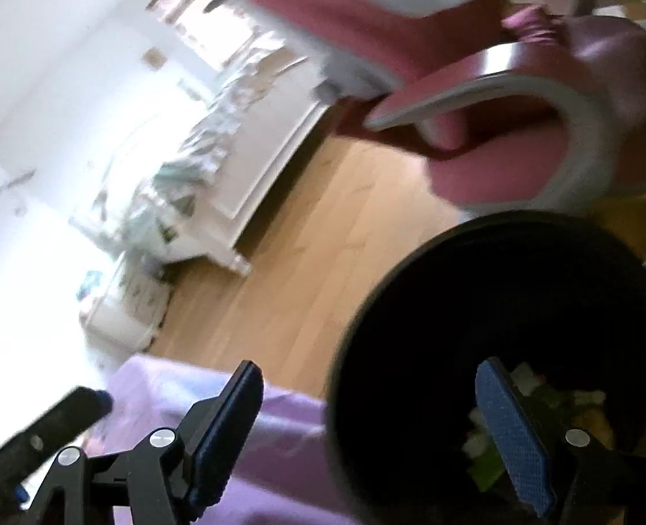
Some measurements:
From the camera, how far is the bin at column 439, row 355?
That's 0.38 m.

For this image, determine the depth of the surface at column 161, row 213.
Roughly 1.61 m from the viewpoint.

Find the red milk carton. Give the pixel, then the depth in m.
I can't tell, because I don't see any red milk carton.

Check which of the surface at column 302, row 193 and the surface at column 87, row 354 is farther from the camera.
The surface at column 87, row 354 is farther.

